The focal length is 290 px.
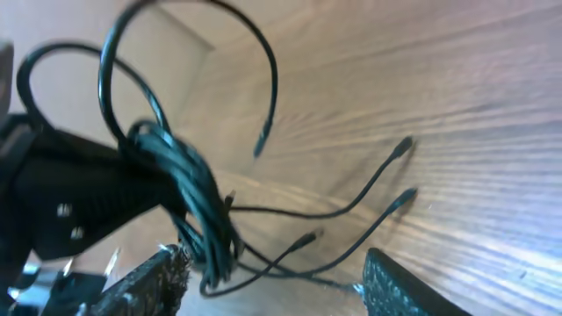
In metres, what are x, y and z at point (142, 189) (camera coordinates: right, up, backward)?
(-0.082, -0.020, -0.172)

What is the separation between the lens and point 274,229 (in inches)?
15.75

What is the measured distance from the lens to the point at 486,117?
0.257m

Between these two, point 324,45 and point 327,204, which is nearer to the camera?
point 327,204

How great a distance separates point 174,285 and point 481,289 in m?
0.236

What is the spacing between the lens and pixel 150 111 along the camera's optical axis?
0.885 meters

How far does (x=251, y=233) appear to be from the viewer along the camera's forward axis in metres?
0.432

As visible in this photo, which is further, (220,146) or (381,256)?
(220,146)

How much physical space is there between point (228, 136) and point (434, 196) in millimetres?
435

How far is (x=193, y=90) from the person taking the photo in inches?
36.01

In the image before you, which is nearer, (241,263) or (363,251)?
(363,251)

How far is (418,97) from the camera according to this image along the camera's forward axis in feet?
1.036

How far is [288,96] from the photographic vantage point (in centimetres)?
50.6

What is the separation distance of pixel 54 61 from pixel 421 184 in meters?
0.888

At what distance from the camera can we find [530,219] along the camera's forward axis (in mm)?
209

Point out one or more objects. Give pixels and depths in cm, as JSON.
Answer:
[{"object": "small plug", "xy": [404, 147], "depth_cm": 30.2}]

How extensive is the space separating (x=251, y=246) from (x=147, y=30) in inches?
29.61

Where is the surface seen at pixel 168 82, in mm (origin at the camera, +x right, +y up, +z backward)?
(-352, 237, -905)
